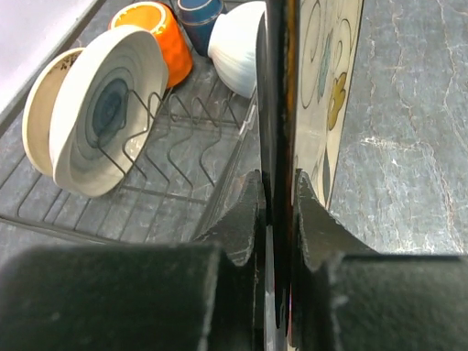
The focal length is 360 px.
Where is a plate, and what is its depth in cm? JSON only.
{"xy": [102, 116], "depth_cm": 37.3}
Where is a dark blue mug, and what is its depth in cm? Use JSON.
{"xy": [200, 5], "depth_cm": 45.8}
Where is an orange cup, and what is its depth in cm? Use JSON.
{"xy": [153, 16], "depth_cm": 45.2}
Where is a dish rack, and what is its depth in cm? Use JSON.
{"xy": [181, 184], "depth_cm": 43.7}
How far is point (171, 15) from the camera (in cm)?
45.5
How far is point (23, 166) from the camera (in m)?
0.481
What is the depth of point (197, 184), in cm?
43.4
